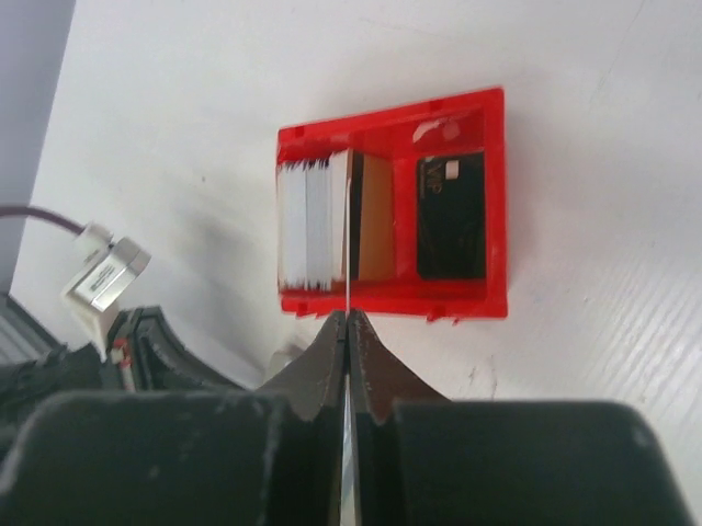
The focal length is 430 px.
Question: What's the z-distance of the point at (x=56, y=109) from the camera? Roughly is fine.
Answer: roughly 53 cm

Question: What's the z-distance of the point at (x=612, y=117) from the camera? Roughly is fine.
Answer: roughly 26 cm

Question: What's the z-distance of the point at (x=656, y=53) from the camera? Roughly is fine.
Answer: roughly 25 cm

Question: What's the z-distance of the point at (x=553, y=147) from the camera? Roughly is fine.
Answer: roughly 27 cm

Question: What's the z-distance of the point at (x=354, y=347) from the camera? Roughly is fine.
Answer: roughly 11 cm

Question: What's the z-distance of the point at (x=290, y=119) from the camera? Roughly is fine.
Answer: roughly 37 cm

